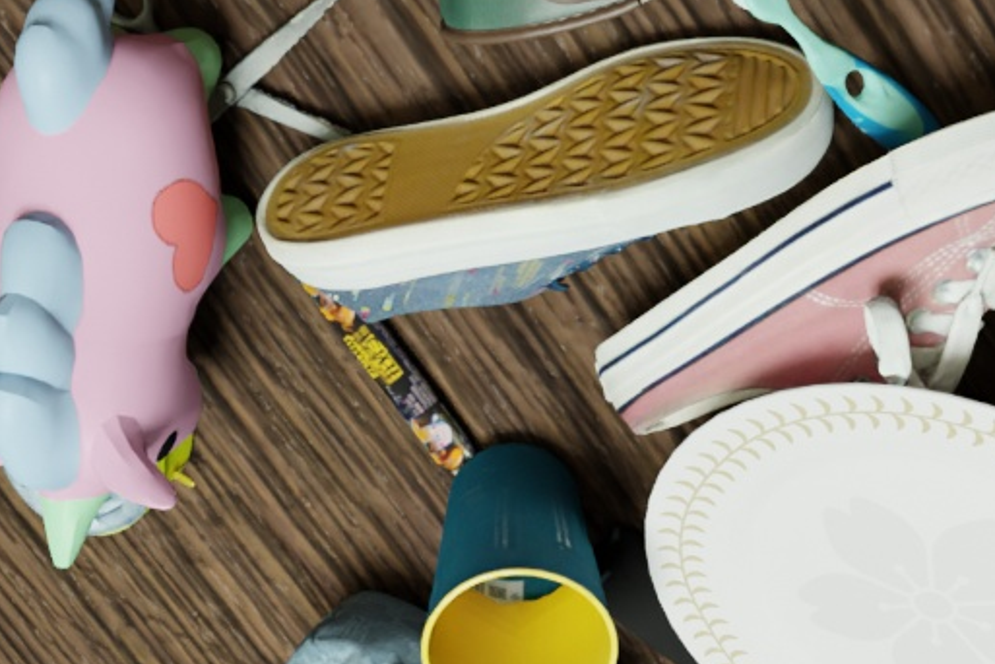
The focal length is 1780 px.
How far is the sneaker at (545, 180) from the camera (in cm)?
71.5
